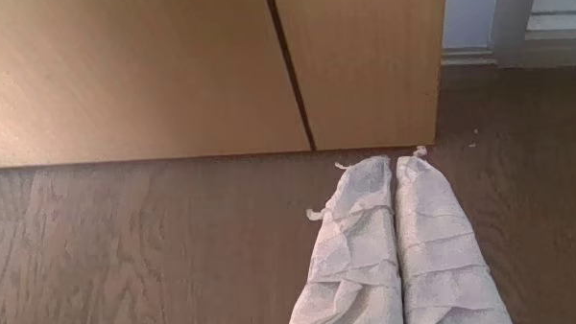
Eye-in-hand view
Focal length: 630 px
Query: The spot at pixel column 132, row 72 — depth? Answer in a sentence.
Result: It's roughly 675 millimetres from the lens.
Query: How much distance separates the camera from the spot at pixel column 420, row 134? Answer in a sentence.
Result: The spot at pixel column 420, row 134 sits about 783 millimetres away.
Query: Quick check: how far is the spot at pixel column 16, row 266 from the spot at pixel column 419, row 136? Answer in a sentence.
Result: It comes to 554 millimetres.
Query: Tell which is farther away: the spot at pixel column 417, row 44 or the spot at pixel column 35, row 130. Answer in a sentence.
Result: It's the spot at pixel column 35, row 130.
